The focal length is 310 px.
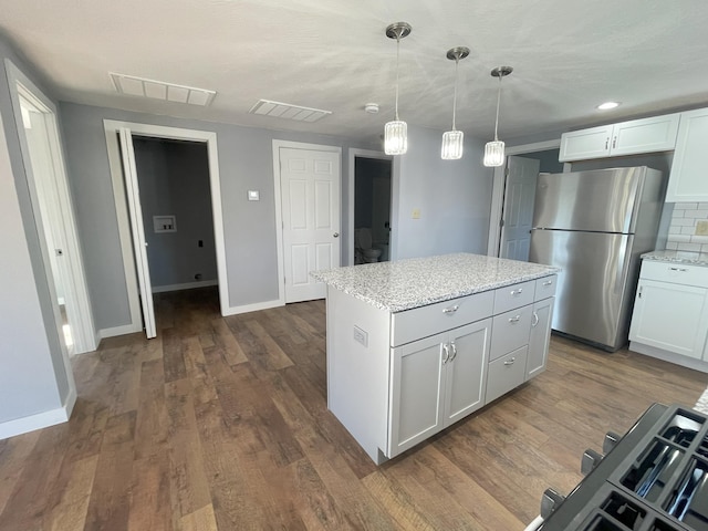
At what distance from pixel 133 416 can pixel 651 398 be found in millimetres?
3515

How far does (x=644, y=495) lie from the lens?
439mm

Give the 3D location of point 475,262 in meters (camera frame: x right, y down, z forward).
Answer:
(0.92, -0.02, 2.36)

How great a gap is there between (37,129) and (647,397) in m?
5.01

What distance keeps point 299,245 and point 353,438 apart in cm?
274

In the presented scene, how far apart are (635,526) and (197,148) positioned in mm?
5533

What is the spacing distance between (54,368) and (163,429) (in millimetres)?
753

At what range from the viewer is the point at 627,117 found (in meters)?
3.11

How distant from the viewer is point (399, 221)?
3.56 meters

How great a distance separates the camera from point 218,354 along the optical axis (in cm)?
281

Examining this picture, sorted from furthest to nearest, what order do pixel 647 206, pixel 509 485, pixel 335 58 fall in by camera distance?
pixel 647 206 → pixel 335 58 → pixel 509 485

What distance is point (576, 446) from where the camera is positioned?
177 cm

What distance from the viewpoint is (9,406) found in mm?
1781

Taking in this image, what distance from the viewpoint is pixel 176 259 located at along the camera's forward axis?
4816 mm

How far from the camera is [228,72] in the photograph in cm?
210

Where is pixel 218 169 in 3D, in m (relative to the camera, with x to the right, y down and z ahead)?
(-1.51, -1.06, 3.44)

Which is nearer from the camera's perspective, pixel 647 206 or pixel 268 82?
pixel 268 82

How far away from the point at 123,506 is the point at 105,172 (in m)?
2.84

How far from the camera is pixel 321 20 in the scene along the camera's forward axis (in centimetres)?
153

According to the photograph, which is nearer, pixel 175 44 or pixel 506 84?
pixel 175 44

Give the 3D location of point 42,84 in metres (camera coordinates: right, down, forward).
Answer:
(-2.29, -1.33, 2.28)

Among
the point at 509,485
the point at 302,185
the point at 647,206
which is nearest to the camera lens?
the point at 509,485

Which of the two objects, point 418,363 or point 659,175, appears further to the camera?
point 659,175
